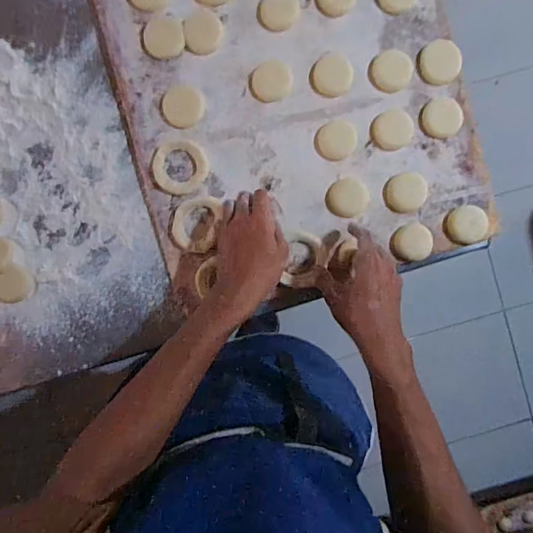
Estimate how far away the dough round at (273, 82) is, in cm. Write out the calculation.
Opposite edges: (248, 81), (292, 81)
Real span: about 5.3 cm
Span in pixels = 292 - 248 = 44 px
Focal length: about 420 px
Distance from the camera = focal length * real span / span in pixels = 420 * 5.3 / 44 = 50.6 cm
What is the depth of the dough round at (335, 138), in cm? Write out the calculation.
Opposite edges: (313, 140), (357, 140)
Real span: about 5.3 cm
Span in pixels = 357 - 313 = 44 px
Distance from the camera = focal length * real span / span in pixels = 420 * 5.3 / 44 = 50.6 cm
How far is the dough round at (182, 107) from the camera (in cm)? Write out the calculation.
Opposite edges: (160, 107), (205, 107)
Real span: about 5.5 cm
Span in pixels = 205 - 160 = 45 px
Distance from the camera = focal length * real span / span in pixels = 420 * 5.5 / 45 = 51.3 cm
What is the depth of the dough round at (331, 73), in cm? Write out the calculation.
Opposite edges: (331, 53), (331, 98)
Real span: about 5.5 cm
Span in pixels = 98 - 53 = 45 px
Distance from the camera = focal length * real span / span in pixels = 420 * 5.5 / 45 = 51.3 cm
